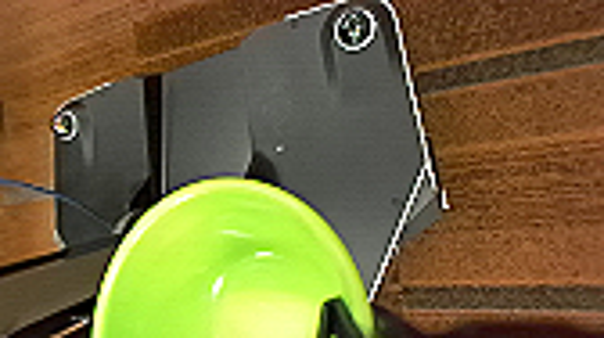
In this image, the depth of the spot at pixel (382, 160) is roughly 41.0 cm.
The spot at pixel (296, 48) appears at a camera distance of 45.6 cm.
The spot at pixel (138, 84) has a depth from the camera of 55.9 cm.
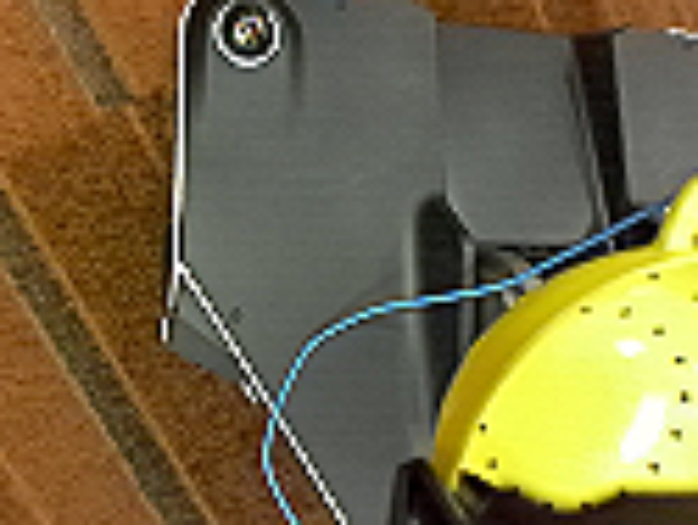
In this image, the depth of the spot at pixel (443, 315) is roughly 43.1 cm.
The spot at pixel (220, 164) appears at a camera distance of 42.1 cm.
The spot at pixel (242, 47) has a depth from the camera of 42.9 cm.
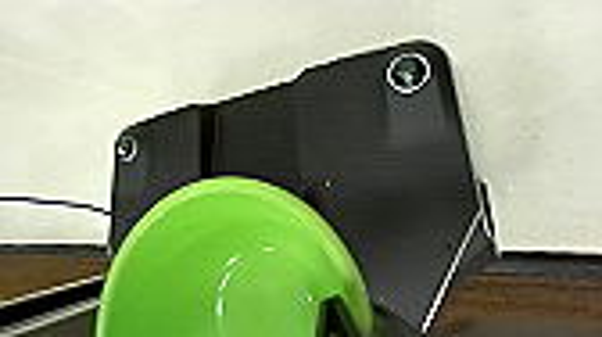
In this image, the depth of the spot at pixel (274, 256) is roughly 16.5 cm.
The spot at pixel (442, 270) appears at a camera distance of 38.9 cm.
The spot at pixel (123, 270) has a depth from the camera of 14.5 cm.
